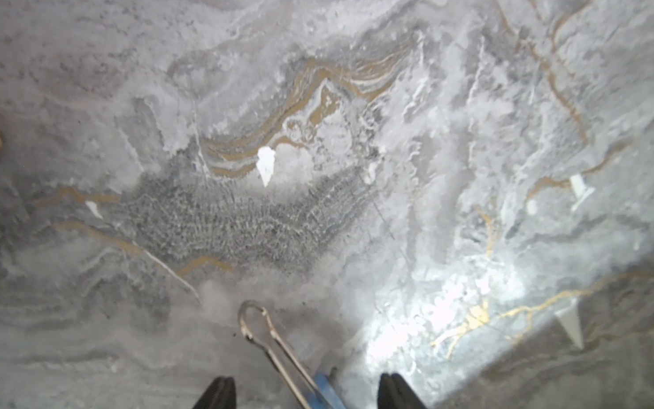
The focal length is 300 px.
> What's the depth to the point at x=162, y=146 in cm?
9.8 centimetres
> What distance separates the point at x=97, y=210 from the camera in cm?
9.6 centimetres
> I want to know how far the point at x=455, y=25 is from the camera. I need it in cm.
11.1 centimetres
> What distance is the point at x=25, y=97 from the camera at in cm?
9.2 centimetres
